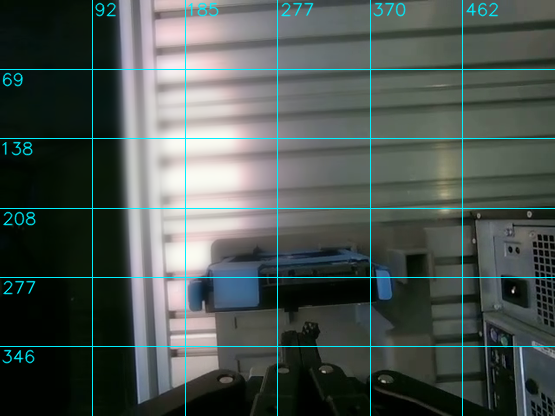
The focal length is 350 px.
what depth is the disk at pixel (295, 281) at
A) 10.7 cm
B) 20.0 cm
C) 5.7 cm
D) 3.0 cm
B
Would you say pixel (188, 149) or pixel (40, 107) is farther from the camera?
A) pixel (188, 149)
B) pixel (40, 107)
B
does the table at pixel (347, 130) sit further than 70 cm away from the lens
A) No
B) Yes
A
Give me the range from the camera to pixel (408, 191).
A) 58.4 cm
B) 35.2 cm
B
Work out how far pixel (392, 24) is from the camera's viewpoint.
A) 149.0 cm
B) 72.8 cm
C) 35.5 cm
C
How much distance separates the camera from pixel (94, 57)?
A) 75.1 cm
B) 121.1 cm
B
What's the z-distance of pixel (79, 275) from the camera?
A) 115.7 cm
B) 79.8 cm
A
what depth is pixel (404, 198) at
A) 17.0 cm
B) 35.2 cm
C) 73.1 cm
B
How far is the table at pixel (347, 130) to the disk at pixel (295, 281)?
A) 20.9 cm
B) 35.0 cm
A
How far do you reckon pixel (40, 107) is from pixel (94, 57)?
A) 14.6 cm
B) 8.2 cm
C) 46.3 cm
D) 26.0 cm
D
